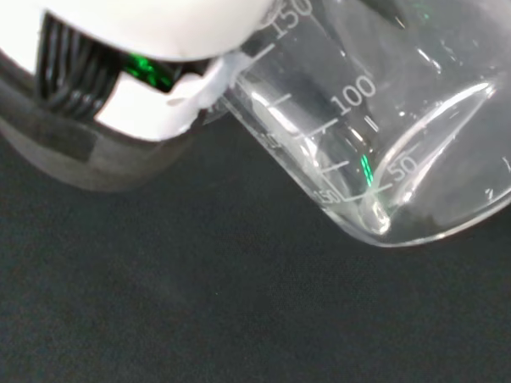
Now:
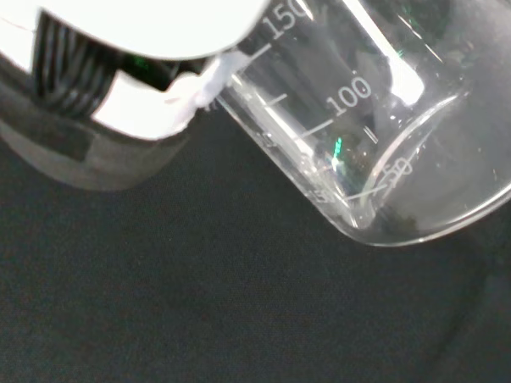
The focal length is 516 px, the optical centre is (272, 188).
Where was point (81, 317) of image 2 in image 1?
[146, 348]
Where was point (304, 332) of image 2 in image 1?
[383, 357]
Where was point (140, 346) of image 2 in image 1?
[206, 377]
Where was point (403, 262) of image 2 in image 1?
[491, 273]
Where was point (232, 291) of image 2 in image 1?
[298, 315]
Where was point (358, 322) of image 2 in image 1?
[444, 344]
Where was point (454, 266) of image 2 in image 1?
out of view
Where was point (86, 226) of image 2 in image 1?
[146, 256]
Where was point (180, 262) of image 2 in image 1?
[240, 286]
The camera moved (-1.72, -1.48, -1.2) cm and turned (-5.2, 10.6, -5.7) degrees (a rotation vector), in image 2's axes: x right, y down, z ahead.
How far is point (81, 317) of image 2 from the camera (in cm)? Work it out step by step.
Match in image 1: (146, 348)
Lens distortion: small
Without the rotation = (146, 348) rotated by (5.2, -10.6, 5.7) degrees = (29, 288)
Disparity in x = 29 - 81 = -52 px
Pixels from centre = 29 - 272 = -243 px
Depth = (focal length * move right - pixels from centre * move ahead) / disparity = (516 * (-1.72) - (-243) * (-1.2)) / (-52) = (-887.52 - 291.6) / (-52) = -1179.12 / (-52) = 22.7 cm
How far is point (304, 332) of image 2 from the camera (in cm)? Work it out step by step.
Match in image 1: (383, 357)
Lens distortion: small
Without the rotation = (383, 357) rotated by (5.2, -10.6, 5.7) degrees = (270, 309)
Disparity in x = 270 - 304 = -34 px
Pixels from centre = 270 - 272 = -2 px
Depth = (focal length * move right - pixels from centre * move ahead) / disparity = (516 * (-1.72) - (-2) * (-1.2)) / (-34) = (-887.52 - 2.4) / (-34) = -889.92 / (-34) = 26.2 cm
